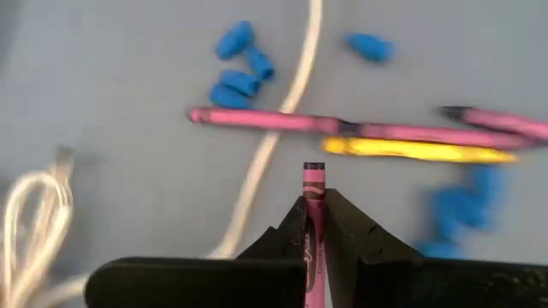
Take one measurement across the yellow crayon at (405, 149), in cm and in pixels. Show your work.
True size ~ 9.3 cm
Edge pixels: (323, 144), (517, 158)
Apparent size = sqrt((517 - 323)**2 + (158 - 144)**2) = 195 px
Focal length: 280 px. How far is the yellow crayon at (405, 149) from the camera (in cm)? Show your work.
Depth = focal length * true size / apparent size = 280 * 9.3 / 195 = 13.4 cm
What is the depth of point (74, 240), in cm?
15.0
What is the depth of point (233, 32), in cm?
14.4
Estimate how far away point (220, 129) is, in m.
0.149
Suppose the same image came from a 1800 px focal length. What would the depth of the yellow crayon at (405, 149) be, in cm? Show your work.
Depth = focal length * true size / apparent size = 1800 * 9.3 / 195 = 85.8 cm
